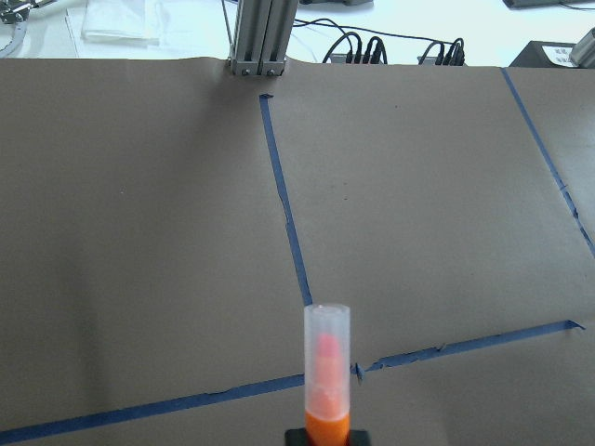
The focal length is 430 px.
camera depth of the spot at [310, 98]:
22 inches
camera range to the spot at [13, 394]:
14 inches
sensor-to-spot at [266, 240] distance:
18 inches
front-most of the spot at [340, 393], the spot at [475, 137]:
the spot at [340, 393]
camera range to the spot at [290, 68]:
23 inches
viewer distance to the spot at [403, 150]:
22 inches
